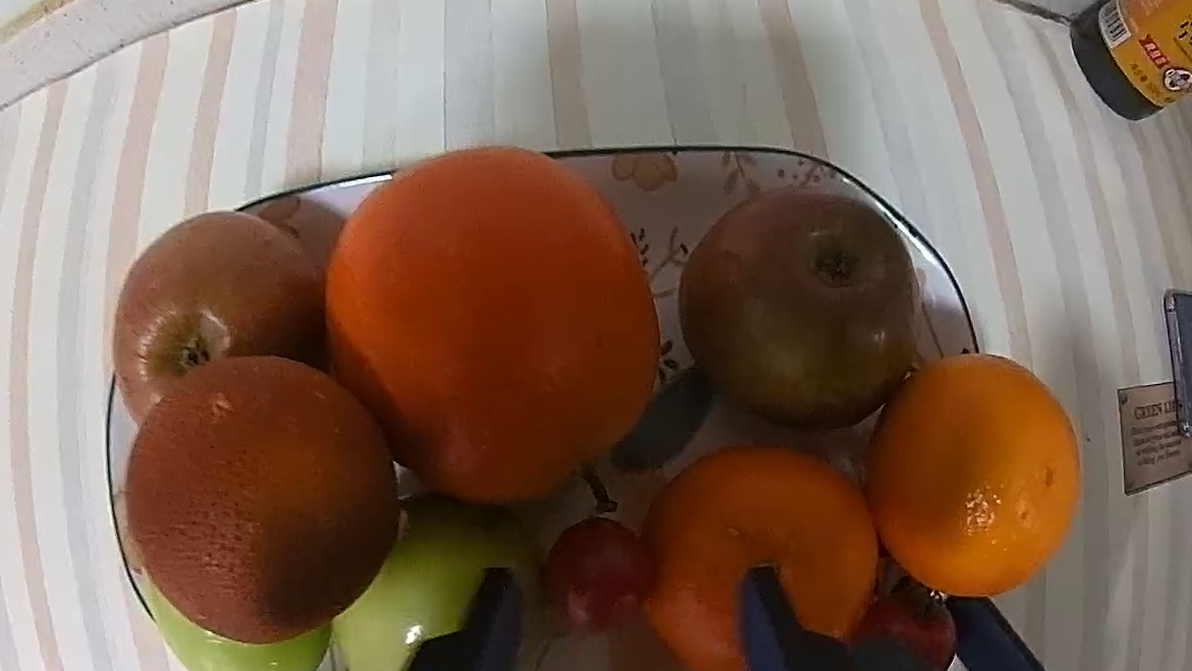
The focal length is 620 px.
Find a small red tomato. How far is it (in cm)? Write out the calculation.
Location: (601, 565)
Edge pixels: (572, 625), (622, 525)
Apparent span = √((622 − 572)² + (625 − 525)²) = 112 px
Actual span ≈ 2.6 cm
Depth = focal length × actual span ÷ apparent span = 620 × 2.6 ÷ 112 = 14.4 cm
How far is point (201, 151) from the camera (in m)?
0.17
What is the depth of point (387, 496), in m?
0.11
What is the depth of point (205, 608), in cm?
8.4
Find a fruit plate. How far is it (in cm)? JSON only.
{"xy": [669, 198], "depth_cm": 17.4}
